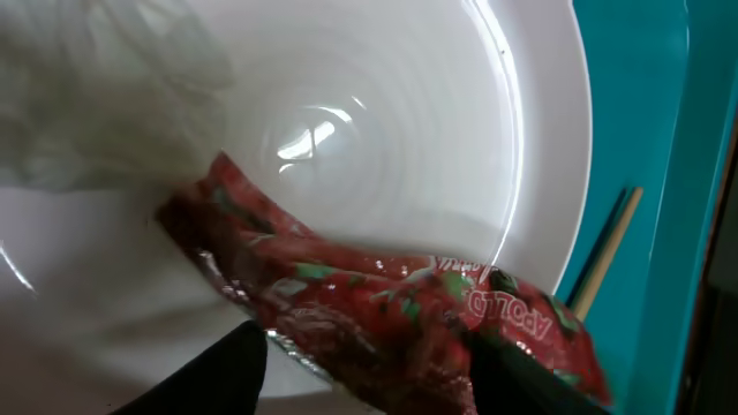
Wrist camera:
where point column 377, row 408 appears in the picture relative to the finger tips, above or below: Below
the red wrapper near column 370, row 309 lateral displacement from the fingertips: Right by 0.1 cm
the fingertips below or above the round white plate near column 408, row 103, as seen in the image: Below
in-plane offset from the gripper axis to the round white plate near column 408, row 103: Right by 1.3 cm; up by 4.9 cm
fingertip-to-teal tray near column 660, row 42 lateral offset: Right by 13.2 cm
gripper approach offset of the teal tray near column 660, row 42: 11.3 cm
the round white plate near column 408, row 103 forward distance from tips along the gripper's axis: 5.3 cm
